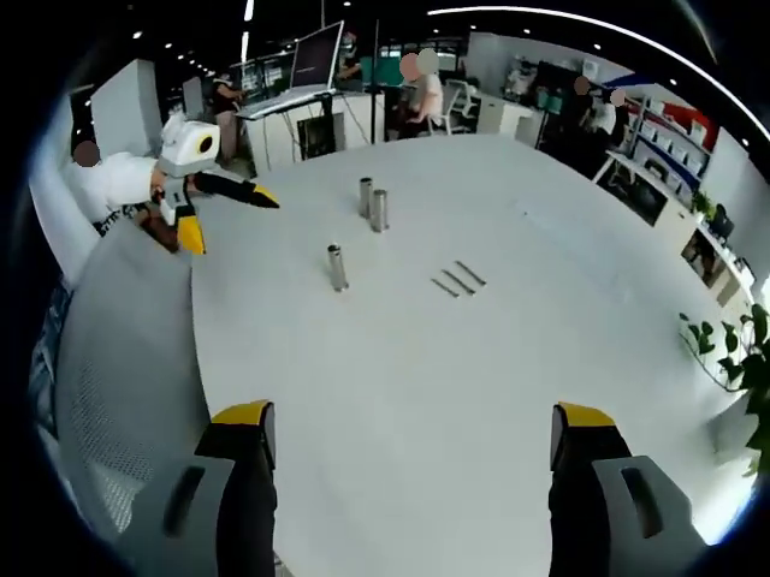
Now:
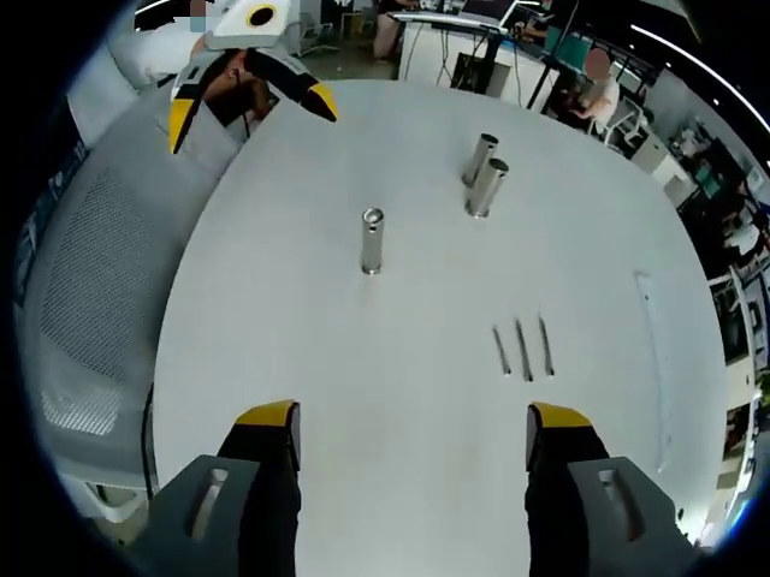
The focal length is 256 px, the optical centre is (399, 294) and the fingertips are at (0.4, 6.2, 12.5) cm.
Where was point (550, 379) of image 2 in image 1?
[485, 287]
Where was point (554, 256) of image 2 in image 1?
[445, 226]
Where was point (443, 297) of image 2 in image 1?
[393, 280]
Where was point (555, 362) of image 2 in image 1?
[482, 277]
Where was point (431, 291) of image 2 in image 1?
[384, 280]
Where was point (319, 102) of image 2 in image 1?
[264, 198]
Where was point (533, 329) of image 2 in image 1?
[457, 269]
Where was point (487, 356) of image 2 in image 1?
[437, 294]
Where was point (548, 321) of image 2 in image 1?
[463, 260]
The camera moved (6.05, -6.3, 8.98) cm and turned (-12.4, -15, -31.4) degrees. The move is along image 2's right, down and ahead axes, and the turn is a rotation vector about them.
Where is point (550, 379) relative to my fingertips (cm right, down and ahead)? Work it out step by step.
Match in image 1: (485, 287)
Lens distortion: too large to triangulate
Depth ≈ 18.3 cm
Right of the camera ≈ 12.9 cm
Down from the camera ≈ 7.2 cm
Offset = (right, down, depth) − fingertips = (12.9, 7.2, 18.3) − (0.4, 6.2, 12.5) = (12.5, 1.0, 5.8) cm
Between the fingers? no
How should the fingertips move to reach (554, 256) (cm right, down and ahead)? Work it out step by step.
Match in image 1: (445, 226)
Lens distortion: too large to triangulate
Depth ≈ 23.8 cm
Right of the camera ≈ 16.6 cm
Down from the camera ≈ -4.1 cm
Offset = (right, down, depth) − fingertips = (16.6, -4.1, 23.8) − (0.4, 6.2, 12.5) = (16.2, -10.3, 11.3) cm
Between the fingers? no
